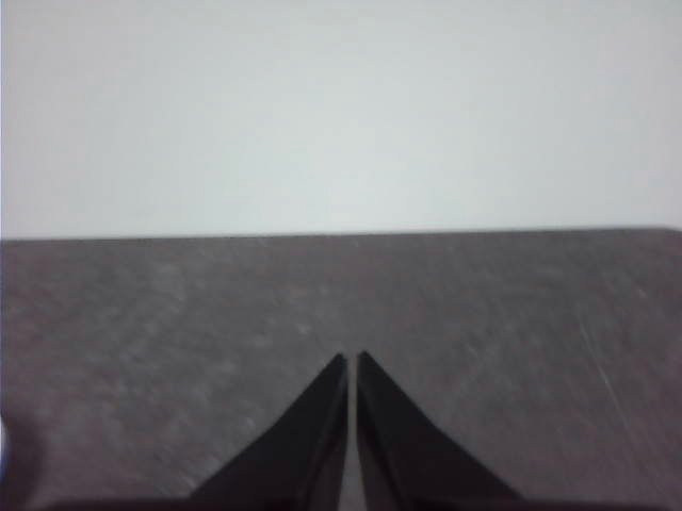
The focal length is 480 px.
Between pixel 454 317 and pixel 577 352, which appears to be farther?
pixel 454 317

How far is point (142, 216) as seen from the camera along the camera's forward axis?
2.378 feet

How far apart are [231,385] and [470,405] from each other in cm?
20.0

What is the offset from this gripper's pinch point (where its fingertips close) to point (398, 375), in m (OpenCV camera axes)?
(0.042, 0.078, 0.302)

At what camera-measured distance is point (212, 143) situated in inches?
26.78

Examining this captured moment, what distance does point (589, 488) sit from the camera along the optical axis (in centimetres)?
31.4

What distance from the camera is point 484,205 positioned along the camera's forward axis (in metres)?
0.728

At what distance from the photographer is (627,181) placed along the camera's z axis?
71.5cm

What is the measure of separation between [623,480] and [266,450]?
13.10 inches

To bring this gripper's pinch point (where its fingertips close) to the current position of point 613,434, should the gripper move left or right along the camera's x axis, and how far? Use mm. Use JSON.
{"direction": "right", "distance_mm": 194}

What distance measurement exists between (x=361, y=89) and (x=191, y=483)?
51.8cm

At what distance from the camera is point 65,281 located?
60.7cm

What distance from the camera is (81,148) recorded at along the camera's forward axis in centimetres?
68.1

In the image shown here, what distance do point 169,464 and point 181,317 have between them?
21.1 centimetres

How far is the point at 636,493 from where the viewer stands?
0.309 m

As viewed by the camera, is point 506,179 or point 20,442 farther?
point 506,179

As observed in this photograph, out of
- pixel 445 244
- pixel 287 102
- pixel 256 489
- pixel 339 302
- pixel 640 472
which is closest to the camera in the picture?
pixel 256 489

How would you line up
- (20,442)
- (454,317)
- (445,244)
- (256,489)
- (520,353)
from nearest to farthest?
1. (256,489)
2. (20,442)
3. (520,353)
4. (454,317)
5. (445,244)

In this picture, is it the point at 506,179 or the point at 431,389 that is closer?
the point at 431,389

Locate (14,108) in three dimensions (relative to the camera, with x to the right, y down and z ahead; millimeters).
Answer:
(-457, -200, 655)

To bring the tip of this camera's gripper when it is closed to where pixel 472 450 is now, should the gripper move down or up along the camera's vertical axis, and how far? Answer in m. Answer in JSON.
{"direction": "down", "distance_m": 0.112}

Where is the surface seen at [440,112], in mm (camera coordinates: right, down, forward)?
(126, -197, 668)

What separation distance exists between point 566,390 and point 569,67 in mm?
453

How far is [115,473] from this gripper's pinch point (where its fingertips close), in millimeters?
286

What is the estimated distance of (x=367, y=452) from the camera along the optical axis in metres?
0.104

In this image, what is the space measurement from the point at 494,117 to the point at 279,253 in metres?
0.358

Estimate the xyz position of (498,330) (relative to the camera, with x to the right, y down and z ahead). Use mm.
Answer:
(151, 78, 491)
